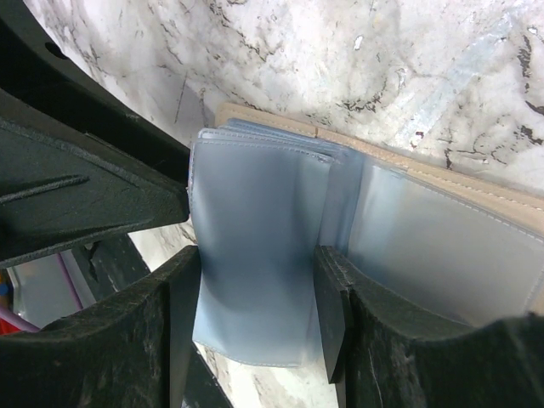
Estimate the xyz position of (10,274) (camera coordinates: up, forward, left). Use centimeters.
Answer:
(-13.2, 68.3, 48.7)

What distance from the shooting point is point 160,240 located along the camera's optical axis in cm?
26.5

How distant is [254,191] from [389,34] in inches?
2.80

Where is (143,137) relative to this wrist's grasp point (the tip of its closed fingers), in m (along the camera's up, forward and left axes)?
(0.046, 0.001, 0.047)

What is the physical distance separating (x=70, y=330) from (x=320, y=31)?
0.420 ft

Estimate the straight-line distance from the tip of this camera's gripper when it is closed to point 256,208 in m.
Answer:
0.020

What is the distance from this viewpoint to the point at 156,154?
0.503 feet

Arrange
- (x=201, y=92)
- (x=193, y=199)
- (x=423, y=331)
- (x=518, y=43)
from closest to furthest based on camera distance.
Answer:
(x=423, y=331), (x=518, y=43), (x=193, y=199), (x=201, y=92)

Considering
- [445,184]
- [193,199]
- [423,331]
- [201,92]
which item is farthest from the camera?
[201,92]

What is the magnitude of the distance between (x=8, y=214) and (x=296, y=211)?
0.105m

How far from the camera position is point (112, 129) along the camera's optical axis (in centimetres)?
14.9

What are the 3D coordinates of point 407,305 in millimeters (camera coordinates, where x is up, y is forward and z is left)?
(-24, 85, -32)

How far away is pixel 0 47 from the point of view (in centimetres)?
13.7

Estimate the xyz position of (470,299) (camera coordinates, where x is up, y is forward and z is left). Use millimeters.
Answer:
(-32, 120, -65)

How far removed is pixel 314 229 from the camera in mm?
143

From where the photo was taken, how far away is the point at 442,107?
115 millimetres

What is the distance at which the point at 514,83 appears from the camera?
3.97 inches

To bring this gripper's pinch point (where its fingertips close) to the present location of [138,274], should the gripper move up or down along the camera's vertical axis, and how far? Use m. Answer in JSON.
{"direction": "down", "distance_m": 0.039}

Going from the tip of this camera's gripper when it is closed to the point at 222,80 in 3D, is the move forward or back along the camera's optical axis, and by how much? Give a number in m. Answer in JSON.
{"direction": "forward", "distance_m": 0.035}

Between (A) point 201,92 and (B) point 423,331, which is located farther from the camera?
(A) point 201,92

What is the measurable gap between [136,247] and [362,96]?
226mm

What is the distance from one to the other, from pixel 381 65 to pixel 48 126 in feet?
0.369

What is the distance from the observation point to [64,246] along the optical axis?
136 millimetres

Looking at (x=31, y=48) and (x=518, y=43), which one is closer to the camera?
(x=518, y=43)

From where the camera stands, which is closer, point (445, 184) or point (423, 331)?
point (423, 331)

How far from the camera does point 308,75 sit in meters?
0.148

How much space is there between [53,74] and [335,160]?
4.43 inches
